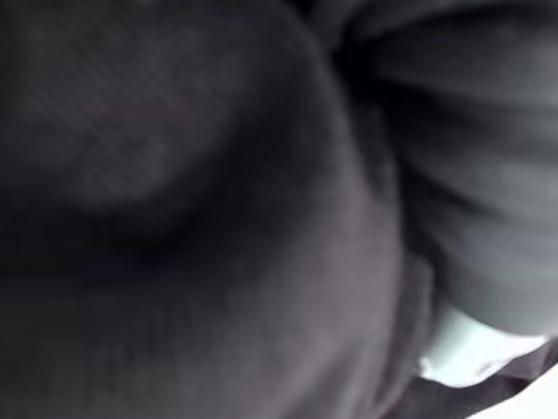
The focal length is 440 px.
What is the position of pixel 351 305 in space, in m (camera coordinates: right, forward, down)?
(0.012, 0.070, 0.016)

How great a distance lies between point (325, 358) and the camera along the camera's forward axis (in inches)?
2.67

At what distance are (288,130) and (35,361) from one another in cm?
4.2

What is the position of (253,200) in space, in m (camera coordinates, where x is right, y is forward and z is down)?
(-0.003, 0.060, -0.001)

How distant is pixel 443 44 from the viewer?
2.53 inches

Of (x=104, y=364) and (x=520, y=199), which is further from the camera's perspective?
(x=520, y=199)

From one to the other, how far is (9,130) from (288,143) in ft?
0.13

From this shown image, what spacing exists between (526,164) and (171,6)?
2.23 inches

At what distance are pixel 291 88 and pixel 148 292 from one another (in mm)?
34

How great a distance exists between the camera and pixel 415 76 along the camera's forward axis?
0.07m

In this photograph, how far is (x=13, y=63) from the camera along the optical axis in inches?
2.59

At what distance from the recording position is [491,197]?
0.245 ft

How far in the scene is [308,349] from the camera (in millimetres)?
65

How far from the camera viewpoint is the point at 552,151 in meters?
0.07

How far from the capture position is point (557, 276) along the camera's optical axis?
8.5cm

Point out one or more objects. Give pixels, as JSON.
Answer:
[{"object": "black cloth", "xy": [91, 243]}]
